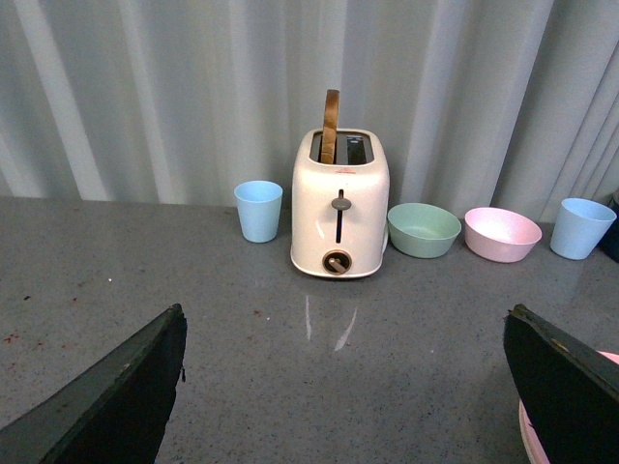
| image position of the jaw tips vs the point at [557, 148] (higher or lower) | lower |
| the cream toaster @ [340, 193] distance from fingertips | 15 inches |
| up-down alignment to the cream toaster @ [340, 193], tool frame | down by 5 inches |
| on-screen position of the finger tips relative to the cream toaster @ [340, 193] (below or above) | below |
